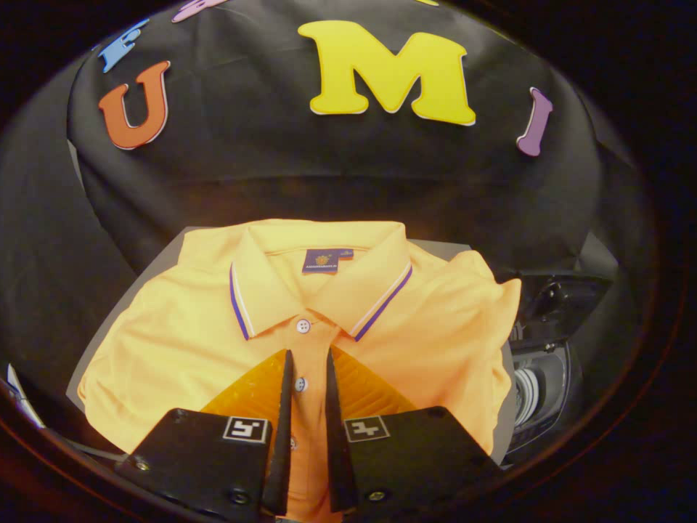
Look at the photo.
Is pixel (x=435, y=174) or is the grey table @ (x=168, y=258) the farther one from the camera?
pixel (x=435, y=174)
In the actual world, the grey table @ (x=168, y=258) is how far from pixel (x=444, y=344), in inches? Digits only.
11.9
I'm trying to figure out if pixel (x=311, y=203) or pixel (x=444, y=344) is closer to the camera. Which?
pixel (x=444, y=344)
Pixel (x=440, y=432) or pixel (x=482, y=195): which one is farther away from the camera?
pixel (x=482, y=195)
